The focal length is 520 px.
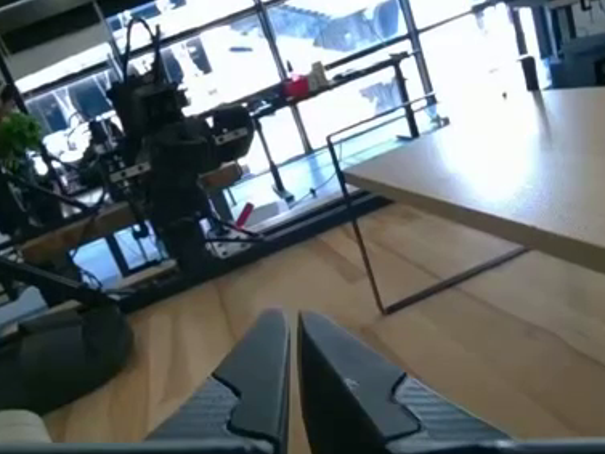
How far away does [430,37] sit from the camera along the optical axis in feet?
14.27

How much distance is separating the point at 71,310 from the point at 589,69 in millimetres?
3822

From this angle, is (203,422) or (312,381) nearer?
(203,422)

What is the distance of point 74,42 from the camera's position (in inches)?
149.50

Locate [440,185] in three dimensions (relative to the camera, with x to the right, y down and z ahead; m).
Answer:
(0.083, -0.025, 0.327)

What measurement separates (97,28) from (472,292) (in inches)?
159.54

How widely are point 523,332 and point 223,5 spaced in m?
4.24

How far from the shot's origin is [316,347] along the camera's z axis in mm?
87

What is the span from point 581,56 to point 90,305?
3807mm

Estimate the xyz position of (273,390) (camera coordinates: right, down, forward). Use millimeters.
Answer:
(-4, 22, 68)

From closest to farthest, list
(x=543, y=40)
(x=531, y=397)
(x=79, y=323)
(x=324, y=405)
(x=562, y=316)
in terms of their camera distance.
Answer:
(x=324, y=405), (x=531, y=397), (x=562, y=316), (x=79, y=323), (x=543, y=40)

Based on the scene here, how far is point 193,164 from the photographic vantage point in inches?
24.08

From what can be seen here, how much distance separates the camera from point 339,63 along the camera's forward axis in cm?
440.6

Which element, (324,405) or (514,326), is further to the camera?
(514,326)

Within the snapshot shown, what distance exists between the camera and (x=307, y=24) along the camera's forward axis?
169.61 inches

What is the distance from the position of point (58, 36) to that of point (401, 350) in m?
4.12

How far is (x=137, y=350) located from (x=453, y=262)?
0.37 metres

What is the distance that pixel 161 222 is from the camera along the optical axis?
71.4 centimetres

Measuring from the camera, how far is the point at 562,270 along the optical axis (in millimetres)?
477

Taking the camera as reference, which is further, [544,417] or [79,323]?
[79,323]

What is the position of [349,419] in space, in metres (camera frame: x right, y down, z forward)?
(0.006, 0.026, 0.071)

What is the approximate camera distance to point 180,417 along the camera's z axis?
0.06 meters

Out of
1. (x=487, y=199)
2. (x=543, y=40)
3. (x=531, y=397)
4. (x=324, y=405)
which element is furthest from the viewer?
(x=543, y=40)
